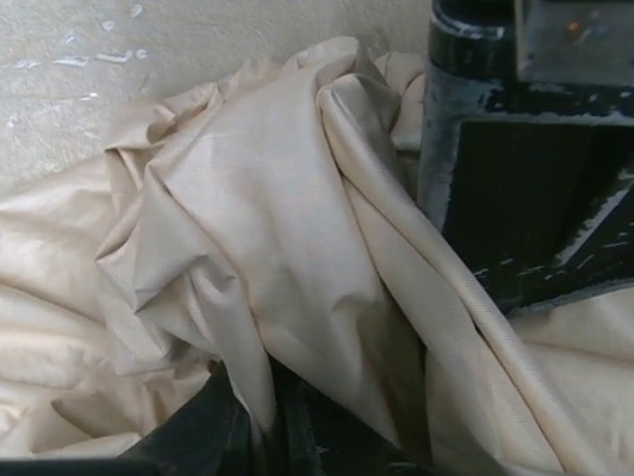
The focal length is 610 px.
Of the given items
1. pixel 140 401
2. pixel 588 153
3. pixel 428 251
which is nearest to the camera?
pixel 588 153

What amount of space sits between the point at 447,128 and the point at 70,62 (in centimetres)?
11.7

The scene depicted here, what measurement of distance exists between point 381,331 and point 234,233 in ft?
0.099

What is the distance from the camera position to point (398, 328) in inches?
4.11

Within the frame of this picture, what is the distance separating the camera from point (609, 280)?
4.14 inches

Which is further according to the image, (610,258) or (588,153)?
(610,258)

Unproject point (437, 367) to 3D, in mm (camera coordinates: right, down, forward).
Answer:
(19, 21, 99)

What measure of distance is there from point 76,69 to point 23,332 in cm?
6.8

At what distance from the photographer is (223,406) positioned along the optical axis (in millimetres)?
101

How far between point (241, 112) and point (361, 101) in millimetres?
21

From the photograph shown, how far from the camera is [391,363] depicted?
106 millimetres

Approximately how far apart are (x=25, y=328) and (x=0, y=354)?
1.0cm

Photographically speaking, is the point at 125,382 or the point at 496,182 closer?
the point at 496,182

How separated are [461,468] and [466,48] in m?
0.069

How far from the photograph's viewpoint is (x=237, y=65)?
0.153 m

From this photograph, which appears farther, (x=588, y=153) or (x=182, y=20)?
(x=182, y=20)

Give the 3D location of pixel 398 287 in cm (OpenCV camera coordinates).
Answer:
(1.3, 0.8, 9.9)

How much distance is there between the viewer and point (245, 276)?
10.5 centimetres

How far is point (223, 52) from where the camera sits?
0.152 meters

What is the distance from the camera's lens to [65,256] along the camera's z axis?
15.1cm

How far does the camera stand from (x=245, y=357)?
10.4 cm

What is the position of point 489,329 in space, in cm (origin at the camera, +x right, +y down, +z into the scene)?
(2.7, 1.4, 9.6)

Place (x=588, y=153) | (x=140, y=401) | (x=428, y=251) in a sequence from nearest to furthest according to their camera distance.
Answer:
1. (x=588, y=153)
2. (x=428, y=251)
3. (x=140, y=401)
